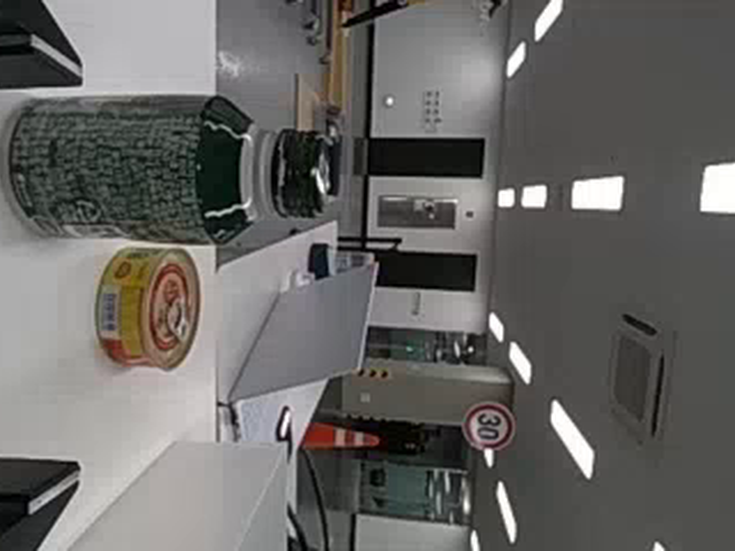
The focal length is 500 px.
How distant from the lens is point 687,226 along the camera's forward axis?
3303 mm

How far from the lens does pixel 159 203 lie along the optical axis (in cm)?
19.8

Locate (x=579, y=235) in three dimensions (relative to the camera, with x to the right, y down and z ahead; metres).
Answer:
(2.187, -0.419, 5.349)

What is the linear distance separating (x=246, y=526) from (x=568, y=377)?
5683mm

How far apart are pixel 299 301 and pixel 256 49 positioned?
2828mm

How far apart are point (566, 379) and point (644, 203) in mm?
2308

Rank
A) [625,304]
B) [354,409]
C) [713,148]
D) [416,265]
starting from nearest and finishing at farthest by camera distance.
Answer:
[713,148]
[625,304]
[354,409]
[416,265]

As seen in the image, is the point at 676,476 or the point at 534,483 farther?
the point at 534,483

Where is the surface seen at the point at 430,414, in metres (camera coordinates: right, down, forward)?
(0.991, 2.229, 8.085)

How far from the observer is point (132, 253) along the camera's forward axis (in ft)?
0.955

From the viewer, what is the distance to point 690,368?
3.194 meters

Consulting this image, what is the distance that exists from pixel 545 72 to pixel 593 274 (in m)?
3.579

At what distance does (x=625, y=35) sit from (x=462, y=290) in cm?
687.4

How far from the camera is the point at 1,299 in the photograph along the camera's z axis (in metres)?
0.209

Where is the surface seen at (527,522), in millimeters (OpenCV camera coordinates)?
(2075, 3244, 6693)

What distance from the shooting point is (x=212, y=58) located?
0.423 metres

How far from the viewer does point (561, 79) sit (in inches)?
248.73

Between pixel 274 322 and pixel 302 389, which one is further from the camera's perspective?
pixel 302 389

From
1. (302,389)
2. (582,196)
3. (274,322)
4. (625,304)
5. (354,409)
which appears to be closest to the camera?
(274,322)

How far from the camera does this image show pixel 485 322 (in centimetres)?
1094.0

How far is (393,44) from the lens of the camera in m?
10.496

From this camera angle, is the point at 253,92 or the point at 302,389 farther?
the point at 253,92

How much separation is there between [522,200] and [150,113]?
27.387 feet
